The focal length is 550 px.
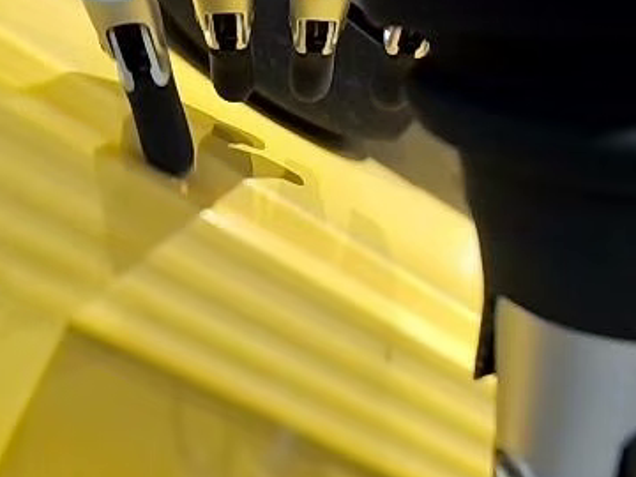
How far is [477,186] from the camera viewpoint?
0.065 metres

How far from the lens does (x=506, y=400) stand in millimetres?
79

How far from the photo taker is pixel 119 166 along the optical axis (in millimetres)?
120

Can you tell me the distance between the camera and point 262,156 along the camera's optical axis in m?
0.190

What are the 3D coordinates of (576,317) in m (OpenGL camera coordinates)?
(0.028, -0.009, -0.065)

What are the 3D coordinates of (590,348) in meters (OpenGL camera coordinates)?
(0.030, -0.012, -0.066)

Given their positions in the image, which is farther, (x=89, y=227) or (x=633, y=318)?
(x=89, y=227)

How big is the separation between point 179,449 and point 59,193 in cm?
10.4

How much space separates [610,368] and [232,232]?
0.083 m

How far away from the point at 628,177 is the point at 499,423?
4.3 centimetres

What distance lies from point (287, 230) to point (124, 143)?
4.4 cm

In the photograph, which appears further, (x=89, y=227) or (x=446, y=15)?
(x=89, y=227)

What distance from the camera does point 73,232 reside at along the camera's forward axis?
12.2 cm

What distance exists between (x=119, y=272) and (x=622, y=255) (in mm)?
103

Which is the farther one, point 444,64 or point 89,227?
point 89,227

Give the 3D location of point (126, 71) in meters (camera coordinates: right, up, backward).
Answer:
(-0.043, 0.037, -0.118)

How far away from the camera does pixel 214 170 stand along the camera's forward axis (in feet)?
0.470

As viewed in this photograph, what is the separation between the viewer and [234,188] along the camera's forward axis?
5.56 inches

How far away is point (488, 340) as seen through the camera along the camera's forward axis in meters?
0.080

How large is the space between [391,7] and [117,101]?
0.307 ft

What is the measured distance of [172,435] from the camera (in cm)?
18.2
